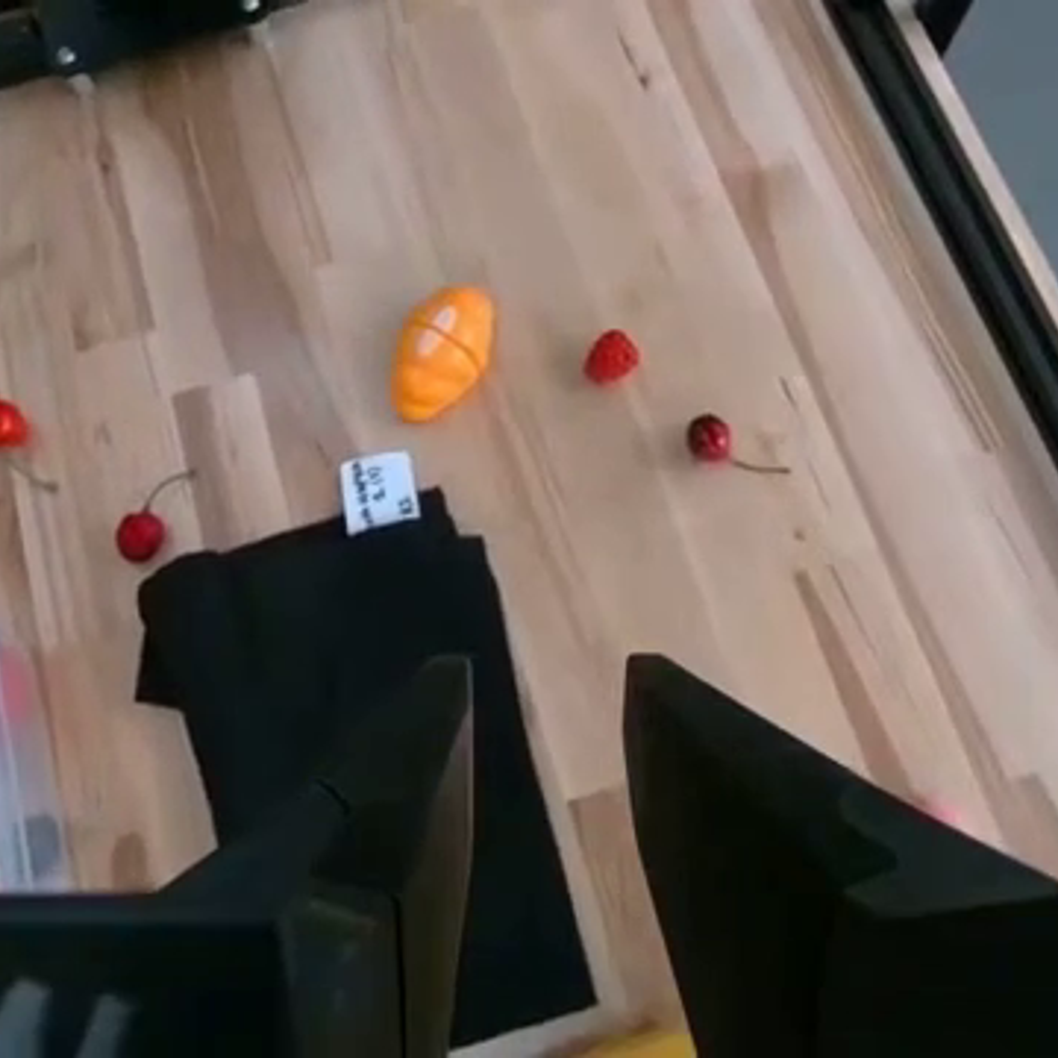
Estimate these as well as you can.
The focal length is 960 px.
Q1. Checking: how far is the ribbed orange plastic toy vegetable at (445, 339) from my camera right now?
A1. The ribbed orange plastic toy vegetable at (445, 339) sits about 46.0 centimeters away.

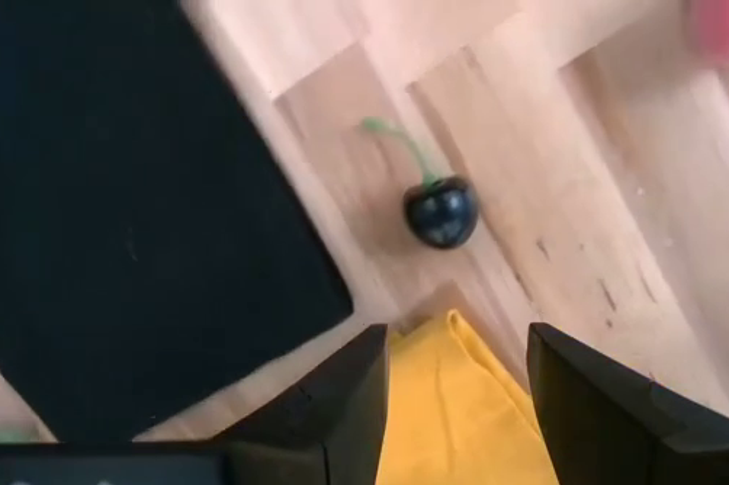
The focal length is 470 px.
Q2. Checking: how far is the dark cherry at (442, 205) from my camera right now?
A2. The dark cherry at (442, 205) sits about 15.3 centimeters away.

